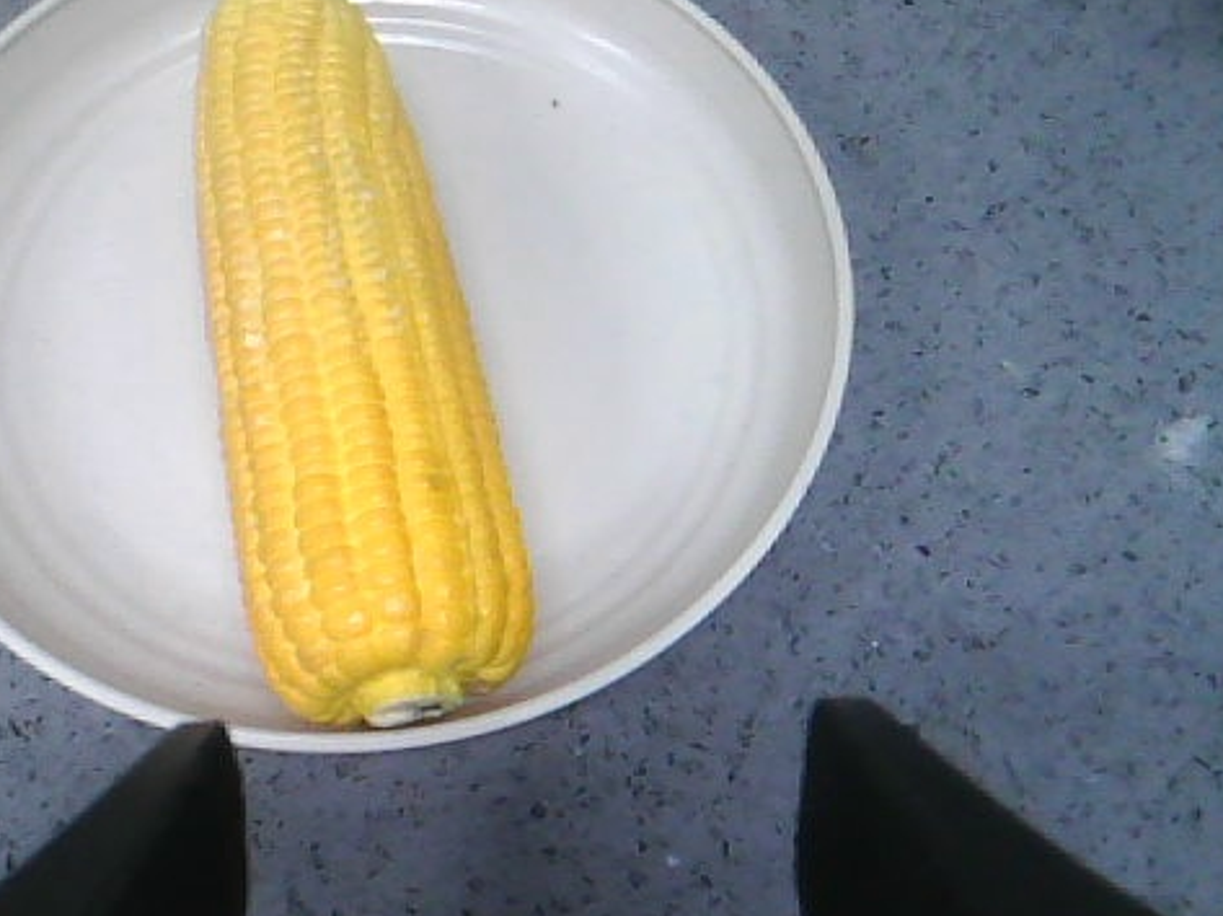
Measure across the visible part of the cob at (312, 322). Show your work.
Real span ≈ 4.6 cm
Edges: (212, 343), (460, 293)
Span in pixels = √((460 − 212)² + (343 − 293)²) = 253 px
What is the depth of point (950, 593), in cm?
25.5
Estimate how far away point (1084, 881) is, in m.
0.085
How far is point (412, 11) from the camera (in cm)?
30.1
